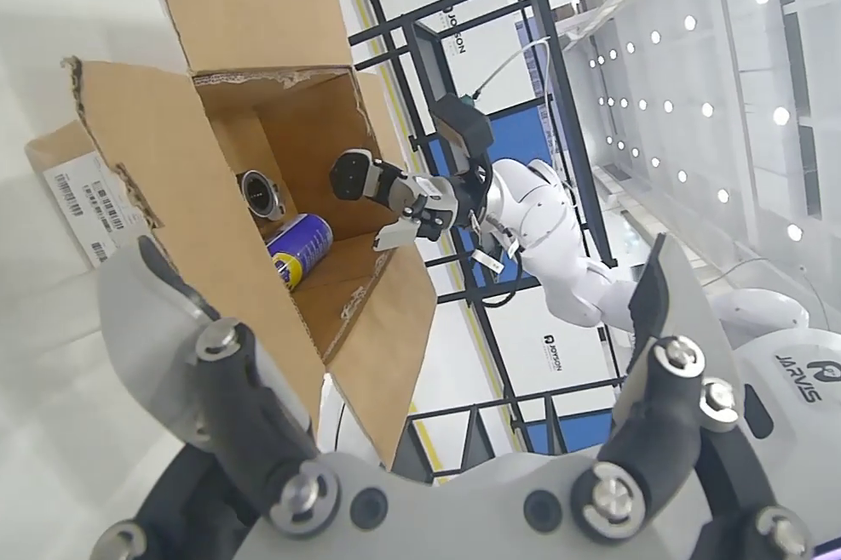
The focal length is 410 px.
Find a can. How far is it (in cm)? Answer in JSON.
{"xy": [306, 237], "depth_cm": 49.8}
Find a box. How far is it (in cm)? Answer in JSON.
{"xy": [295, 82], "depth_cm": 40.6}
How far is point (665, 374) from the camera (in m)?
0.071
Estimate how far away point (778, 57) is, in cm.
417.2
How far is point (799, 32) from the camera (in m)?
3.975
